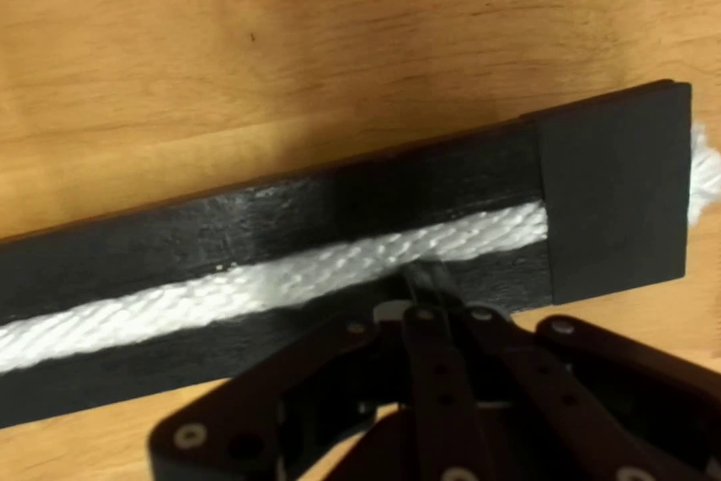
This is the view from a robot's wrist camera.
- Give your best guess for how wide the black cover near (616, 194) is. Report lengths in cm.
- around 5.0 cm
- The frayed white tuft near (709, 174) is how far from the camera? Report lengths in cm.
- around 17.0 cm
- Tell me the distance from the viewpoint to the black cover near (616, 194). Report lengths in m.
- around 0.166 m
